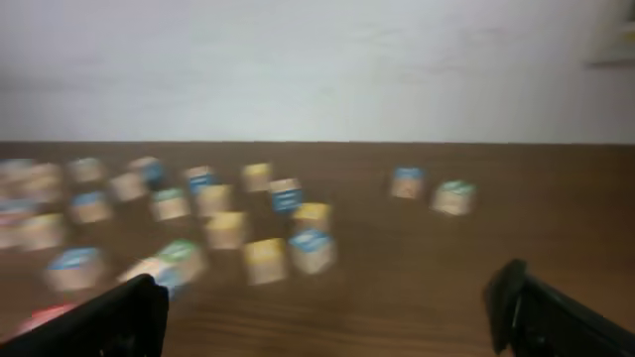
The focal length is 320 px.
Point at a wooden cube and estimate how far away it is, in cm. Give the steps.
Location: (75, 271)
Endpoints: (71, 249), (78, 289)
Size in the image = √((78 − 71)² + (289 − 249)²) = 41 px
Real size ≈ 4.3 cm
Depth = focal length × real size ÷ size in the image = 320 × 4.3 ÷ 41 = 33.6 cm
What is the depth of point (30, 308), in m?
0.317
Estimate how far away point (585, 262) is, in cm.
33.3
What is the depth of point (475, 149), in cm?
58.6
